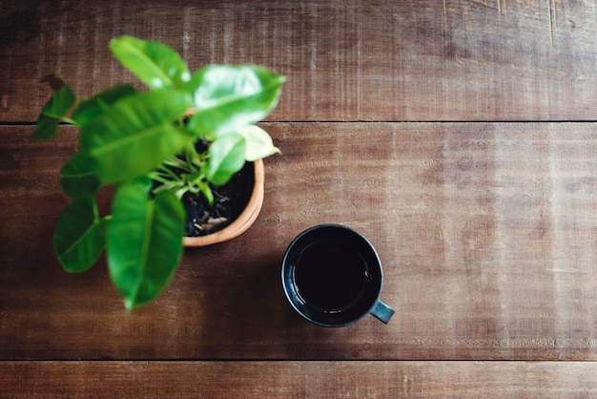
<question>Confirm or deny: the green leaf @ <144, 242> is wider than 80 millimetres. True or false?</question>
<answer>False</answer>
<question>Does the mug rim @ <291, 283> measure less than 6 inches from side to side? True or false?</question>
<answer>True</answer>
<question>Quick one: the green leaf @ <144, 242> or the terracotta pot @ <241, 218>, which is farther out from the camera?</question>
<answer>The terracotta pot</answer>
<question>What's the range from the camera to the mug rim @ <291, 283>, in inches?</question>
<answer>31.0 inches</answer>
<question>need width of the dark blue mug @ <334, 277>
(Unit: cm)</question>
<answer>8.7 centimetres</answer>
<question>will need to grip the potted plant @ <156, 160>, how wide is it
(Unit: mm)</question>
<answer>169 millimetres</answer>
